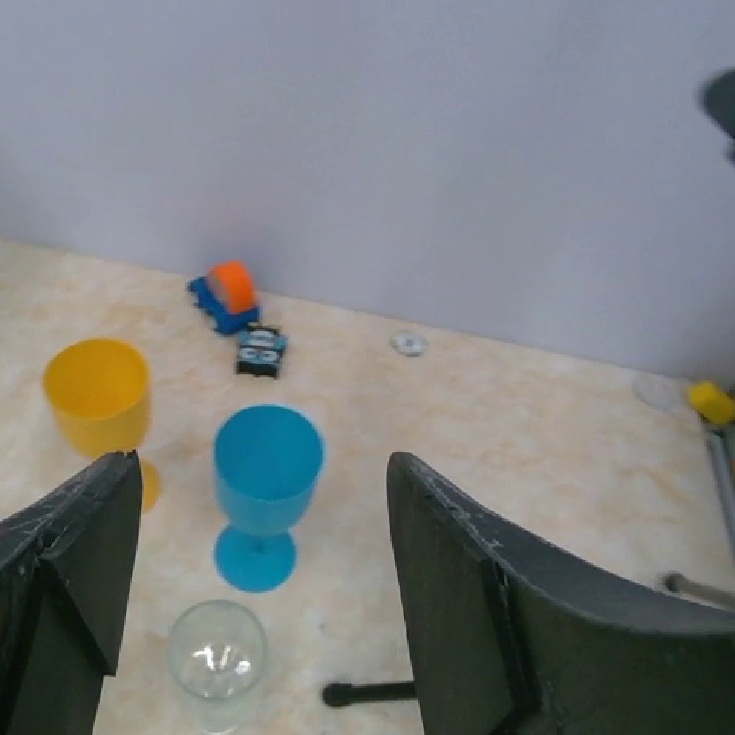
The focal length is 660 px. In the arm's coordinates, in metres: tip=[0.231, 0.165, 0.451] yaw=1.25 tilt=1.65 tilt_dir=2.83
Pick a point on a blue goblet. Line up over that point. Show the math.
Blue goblet: at (268, 447)
Going straight down, the gripper lands: below the image
Error right in the image: about 0.014 m
Error up in the image: about 0.237 m
Image right, in the arm's axes = (cos(yaw), sin(yaw)) = (cos(1.25), sin(1.25)) = (0.315, 0.949)
Image up, in the arm's axes = (-sin(yaw), cos(yaw)) = (-0.949, 0.315)
Move = error right * image right + error up * image up = 0.014 * (0.315, 0.949) + 0.237 * (-0.949, 0.315) = (-0.221, 0.088) m
Goal = tip + move = (0.231, 0.165) + (-0.221, 0.088) = (0.010, 0.253) m
Distance to move = sqrt((-0.221)^2 + 0.088^2) = 0.238 m
Lined up before the move (within 0.02 m)? 0.238 >= 0.02, so no
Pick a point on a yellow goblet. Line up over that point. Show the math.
Yellow goblet: at (97, 374)
Going straight down, the gripper lands: below the image
Error right in the image: about -0.130 m
Error up in the image: about 0.295 m
Image right, in the arm's axes = (cos(yaw), sin(yaw)) = (cos(1.25), sin(1.25)) = (0.315, 0.949)
Image up, in the arm's axes = (-sin(yaw), cos(yaw)) = (-0.949, 0.315)
Move = error right * image right + error up * image up = -0.130 * (0.315, 0.949) + 0.295 * (-0.949, 0.315) = (-0.321, -0.030) m
Goal = tip + move = (0.231, 0.165) + (-0.321, -0.030) = (-0.090, 0.135) m
Distance to move = sqrt((-0.321)^2 + (-0.030)^2) = 0.322 m
Lined up before the move (within 0.02 m)? 0.322 >= 0.02, so no
